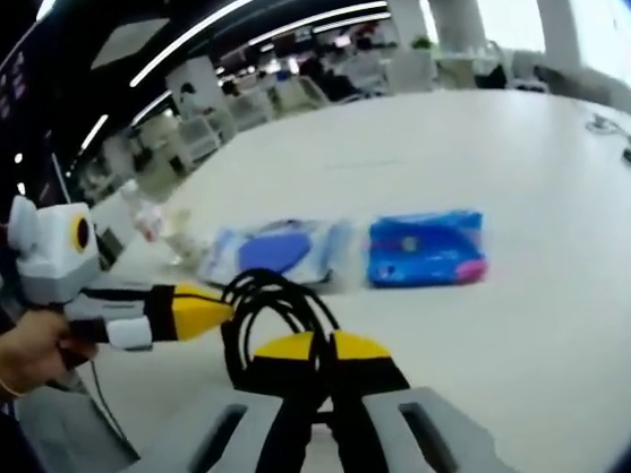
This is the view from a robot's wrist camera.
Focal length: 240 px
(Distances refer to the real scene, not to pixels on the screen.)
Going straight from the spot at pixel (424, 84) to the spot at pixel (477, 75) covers 0.6 m.
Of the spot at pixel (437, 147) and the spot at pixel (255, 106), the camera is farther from the spot at pixel (255, 106).
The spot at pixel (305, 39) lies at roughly 2.4 m from the camera.
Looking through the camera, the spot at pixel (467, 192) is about 0.3 m away.
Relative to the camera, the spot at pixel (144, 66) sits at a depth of 2.9 m.
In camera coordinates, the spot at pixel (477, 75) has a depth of 1.6 m.
